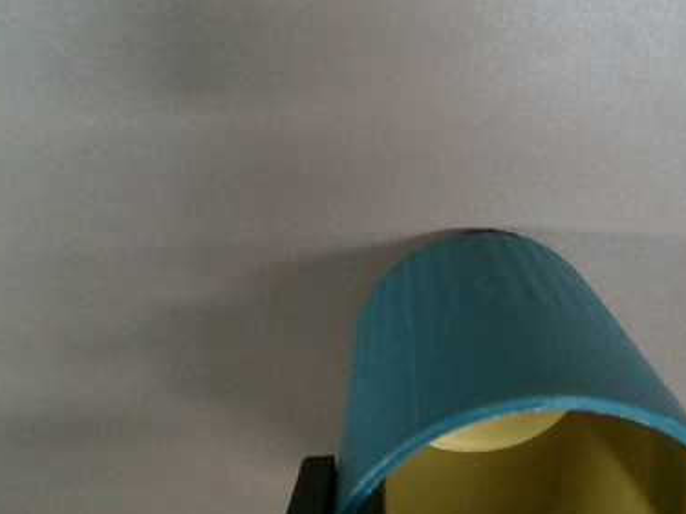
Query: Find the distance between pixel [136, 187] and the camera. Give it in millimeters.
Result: About 210 millimeters
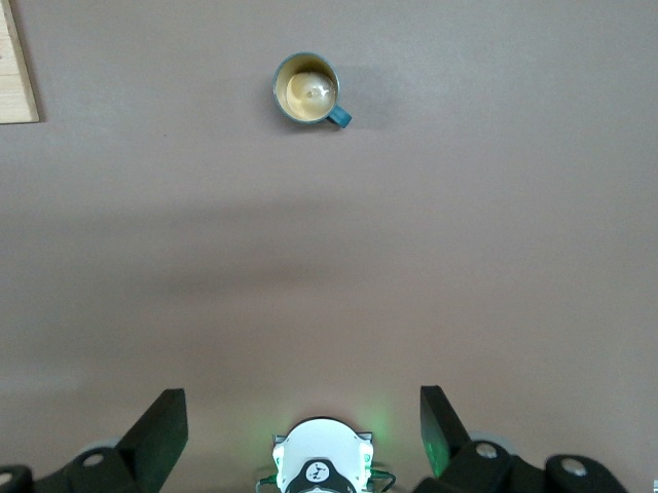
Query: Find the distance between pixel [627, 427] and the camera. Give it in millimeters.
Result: About 722 millimeters
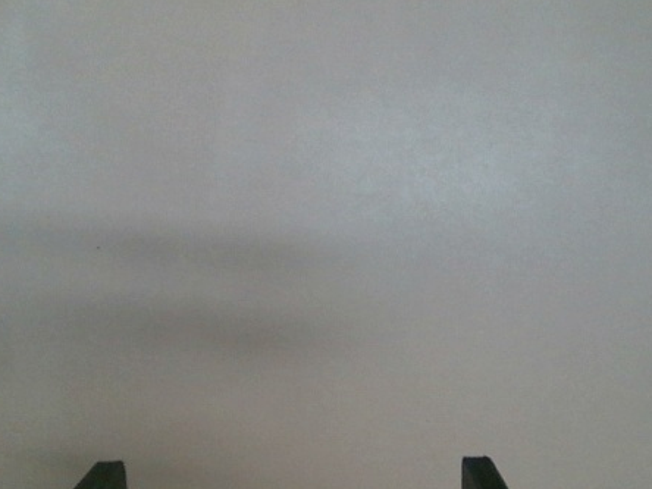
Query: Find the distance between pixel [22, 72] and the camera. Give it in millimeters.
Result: About 583 millimeters
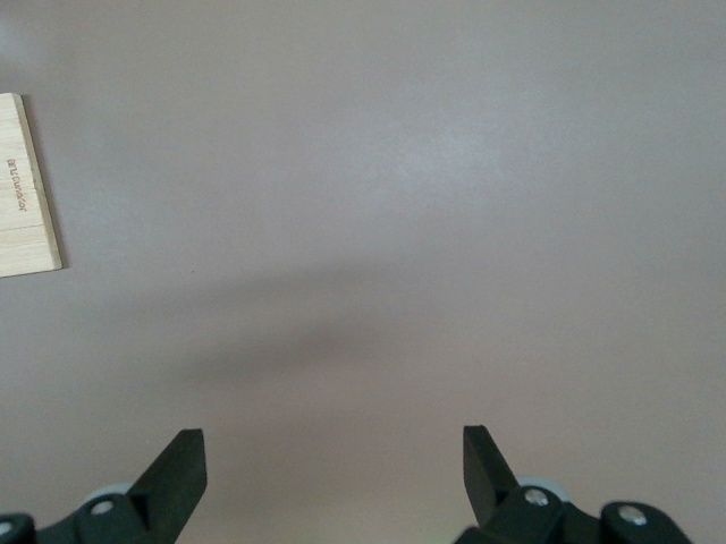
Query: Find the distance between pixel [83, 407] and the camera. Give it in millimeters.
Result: About 655 millimeters
